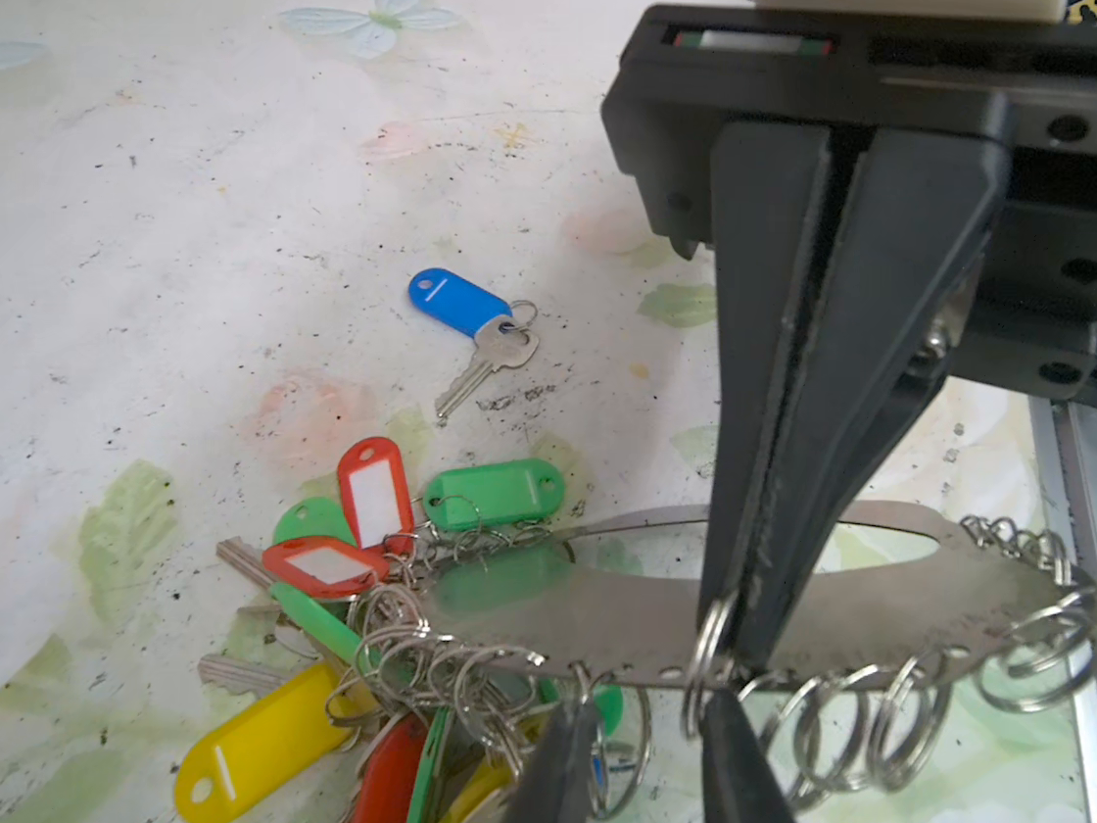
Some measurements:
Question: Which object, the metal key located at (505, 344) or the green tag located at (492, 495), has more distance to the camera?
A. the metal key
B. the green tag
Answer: A.

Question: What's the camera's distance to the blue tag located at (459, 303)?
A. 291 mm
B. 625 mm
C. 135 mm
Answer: A.

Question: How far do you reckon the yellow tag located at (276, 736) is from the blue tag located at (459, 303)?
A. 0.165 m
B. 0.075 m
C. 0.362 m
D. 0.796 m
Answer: A.

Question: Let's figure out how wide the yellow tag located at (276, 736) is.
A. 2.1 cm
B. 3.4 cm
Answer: A.

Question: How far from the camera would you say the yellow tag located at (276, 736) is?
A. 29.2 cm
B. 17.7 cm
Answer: B.

